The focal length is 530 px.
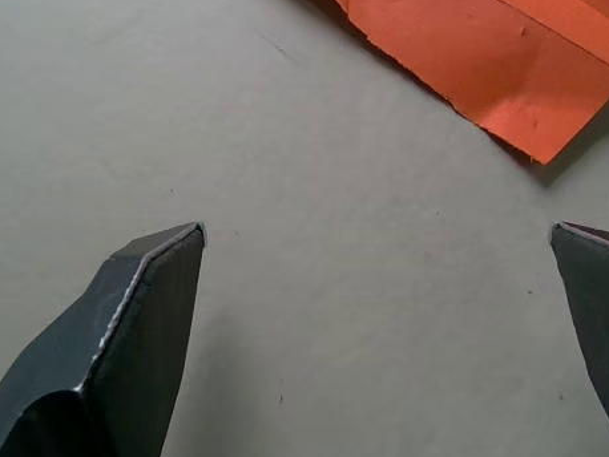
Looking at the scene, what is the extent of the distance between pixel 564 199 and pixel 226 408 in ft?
0.312

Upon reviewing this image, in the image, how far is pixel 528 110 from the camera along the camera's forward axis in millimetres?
137

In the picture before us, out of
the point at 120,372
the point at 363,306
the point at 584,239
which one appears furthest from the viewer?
the point at 363,306

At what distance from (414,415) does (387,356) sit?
0.043 feet

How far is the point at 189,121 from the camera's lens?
5.35 inches

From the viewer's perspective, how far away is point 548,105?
0.451 ft

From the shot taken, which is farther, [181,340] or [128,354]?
[181,340]

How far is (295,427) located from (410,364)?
0.091 feet

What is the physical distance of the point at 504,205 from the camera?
128 mm

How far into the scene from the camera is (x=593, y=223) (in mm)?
127

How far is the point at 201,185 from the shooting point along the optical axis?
0.426ft

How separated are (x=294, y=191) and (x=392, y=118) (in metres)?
0.033

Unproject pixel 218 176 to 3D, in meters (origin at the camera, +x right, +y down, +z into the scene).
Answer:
(-0.021, -0.013, 0.131)

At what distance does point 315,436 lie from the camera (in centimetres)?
10.8

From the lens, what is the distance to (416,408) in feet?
0.364

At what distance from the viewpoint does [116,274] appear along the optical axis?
7.4 cm

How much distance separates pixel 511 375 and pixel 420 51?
0.288 ft

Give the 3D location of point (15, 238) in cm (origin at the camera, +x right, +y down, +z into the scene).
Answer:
(-6.6, 0.2, 12.3)

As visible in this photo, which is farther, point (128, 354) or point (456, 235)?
point (456, 235)

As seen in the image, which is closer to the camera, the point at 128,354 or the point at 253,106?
the point at 128,354

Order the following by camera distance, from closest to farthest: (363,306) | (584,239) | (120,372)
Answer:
(120,372) → (584,239) → (363,306)

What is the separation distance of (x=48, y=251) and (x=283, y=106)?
0.217 ft

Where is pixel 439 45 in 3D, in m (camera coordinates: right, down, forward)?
(0.038, -0.051, 0.142)
